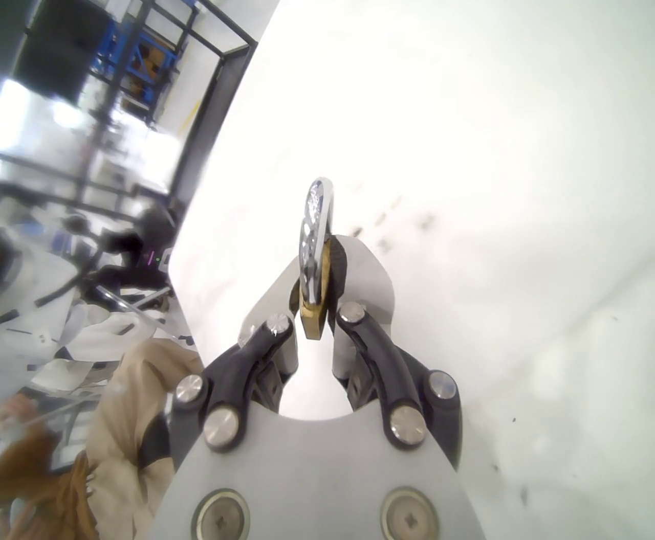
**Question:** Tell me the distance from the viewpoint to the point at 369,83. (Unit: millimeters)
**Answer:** Depth: 186 millimetres.

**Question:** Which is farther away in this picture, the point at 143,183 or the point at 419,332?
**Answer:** The point at 143,183 is further.

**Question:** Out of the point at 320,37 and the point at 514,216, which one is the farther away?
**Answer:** the point at 320,37

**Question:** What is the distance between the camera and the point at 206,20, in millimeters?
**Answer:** 2391 millimetres or so.

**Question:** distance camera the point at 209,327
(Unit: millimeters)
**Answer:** The camera is 288 millimetres from the point at 209,327.

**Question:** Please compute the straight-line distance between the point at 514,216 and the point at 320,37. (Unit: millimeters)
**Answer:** Approximately 265 millimetres.

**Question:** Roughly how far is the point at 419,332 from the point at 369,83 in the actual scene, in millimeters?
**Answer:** About 184 millimetres apart.

